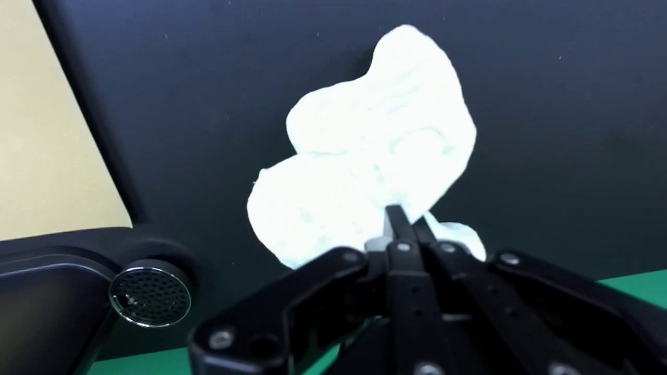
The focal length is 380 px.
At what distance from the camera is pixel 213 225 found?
44.1 centimetres

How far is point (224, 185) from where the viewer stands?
1.374 feet

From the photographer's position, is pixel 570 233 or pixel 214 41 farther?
pixel 570 233

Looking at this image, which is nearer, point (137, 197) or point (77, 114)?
point (77, 114)

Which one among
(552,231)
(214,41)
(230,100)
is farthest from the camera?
(552,231)

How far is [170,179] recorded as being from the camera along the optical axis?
0.410 meters

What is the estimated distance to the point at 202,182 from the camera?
415mm

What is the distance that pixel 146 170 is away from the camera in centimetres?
40.3

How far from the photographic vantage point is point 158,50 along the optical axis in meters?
0.351

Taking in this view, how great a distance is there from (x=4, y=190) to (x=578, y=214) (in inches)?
25.77

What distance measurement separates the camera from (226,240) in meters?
0.452

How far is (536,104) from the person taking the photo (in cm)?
40.9

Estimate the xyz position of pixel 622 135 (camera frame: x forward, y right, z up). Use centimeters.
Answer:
(43.5, 32.6, 6.2)

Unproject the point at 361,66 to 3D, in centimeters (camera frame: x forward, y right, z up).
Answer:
(37.2, 2.6, 12.0)

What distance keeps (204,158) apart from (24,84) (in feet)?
0.553

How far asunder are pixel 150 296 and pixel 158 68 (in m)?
0.256

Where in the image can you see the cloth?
[364,135]

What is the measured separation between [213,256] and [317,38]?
277 mm
